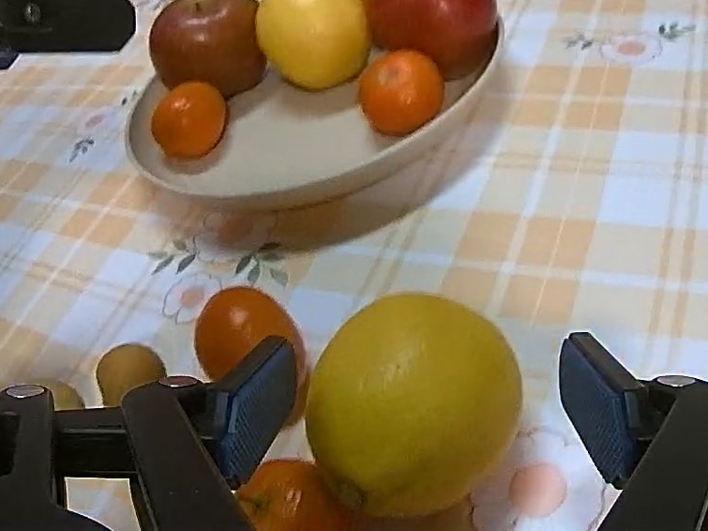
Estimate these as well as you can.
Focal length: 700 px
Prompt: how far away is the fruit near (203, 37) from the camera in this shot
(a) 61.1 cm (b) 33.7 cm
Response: b

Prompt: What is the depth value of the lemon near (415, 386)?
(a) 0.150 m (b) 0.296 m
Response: a

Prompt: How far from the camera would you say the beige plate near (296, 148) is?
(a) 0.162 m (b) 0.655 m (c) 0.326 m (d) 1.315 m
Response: c

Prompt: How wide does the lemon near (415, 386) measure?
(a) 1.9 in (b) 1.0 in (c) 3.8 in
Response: a

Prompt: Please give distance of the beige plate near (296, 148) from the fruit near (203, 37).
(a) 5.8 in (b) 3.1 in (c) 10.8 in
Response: b

